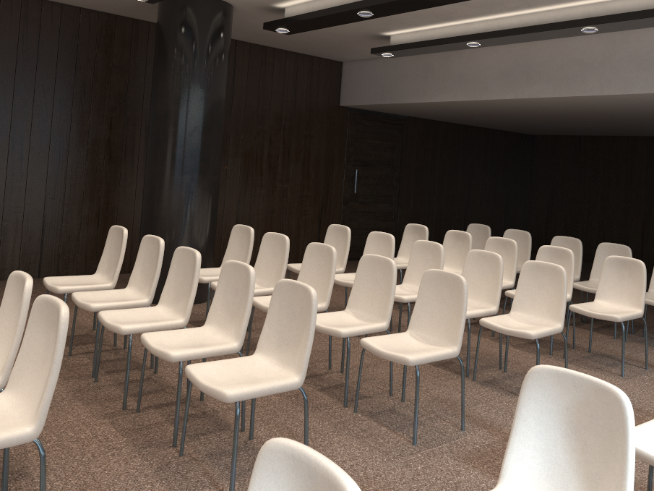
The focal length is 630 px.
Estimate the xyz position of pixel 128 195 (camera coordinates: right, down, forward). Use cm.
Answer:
(-246, -62, 781)

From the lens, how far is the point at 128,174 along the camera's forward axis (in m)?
7.76

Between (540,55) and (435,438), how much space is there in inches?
194

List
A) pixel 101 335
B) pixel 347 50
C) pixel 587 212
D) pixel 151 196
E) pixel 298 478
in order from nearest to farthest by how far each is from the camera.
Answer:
pixel 298 478 → pixel 101 335 → pixel 151 196 → pixel 347 50 → pixel 587 212

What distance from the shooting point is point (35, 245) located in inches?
284

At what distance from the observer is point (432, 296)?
13.9 feet

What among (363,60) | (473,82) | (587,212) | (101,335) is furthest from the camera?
(587,212)

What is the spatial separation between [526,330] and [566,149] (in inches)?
363

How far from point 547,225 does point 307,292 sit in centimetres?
1090

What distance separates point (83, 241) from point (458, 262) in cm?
435

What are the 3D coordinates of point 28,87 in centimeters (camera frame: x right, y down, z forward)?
(-333, -175, 685)

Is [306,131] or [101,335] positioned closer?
[101,335]

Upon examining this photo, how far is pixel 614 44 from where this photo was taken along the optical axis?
21.0 ft

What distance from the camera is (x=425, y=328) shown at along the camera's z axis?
4214 mm

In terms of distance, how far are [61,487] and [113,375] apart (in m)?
1.46

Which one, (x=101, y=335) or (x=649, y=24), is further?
(x=649, y=24)

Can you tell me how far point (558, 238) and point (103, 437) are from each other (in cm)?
557

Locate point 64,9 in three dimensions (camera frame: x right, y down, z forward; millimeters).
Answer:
(-3027, -2689, 6936)

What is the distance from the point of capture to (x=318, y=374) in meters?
4.81

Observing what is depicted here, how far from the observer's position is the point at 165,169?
635cm

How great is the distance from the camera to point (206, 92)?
632 centimetres

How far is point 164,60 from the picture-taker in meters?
6.26
